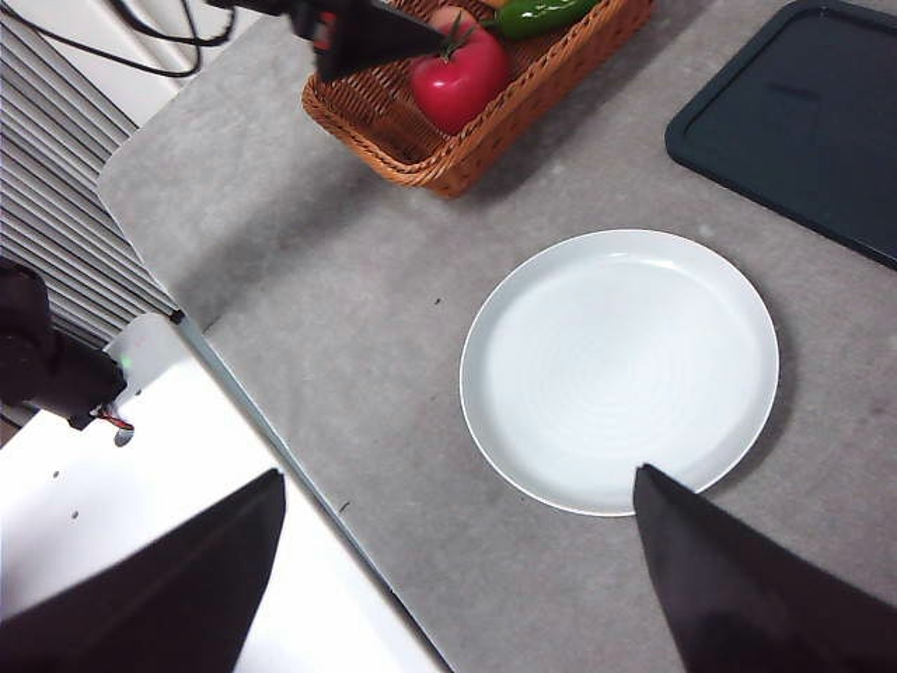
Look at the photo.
Q: To land on the plate at (621, 354), should the dark tray at (792, 126) move up or down on screen?
A) down B) up
A: A) down
Q: Is the tomato at (456, 83) beyond a 7 in straight-line reach from the fingertips of the gripper?
A) Yes B) No
A: A) Yes
Q: In this photo, with respect to the dark tray at (792, 126), does the plate at (621, 354) appear left or right?
A) right B) left
A: B) left
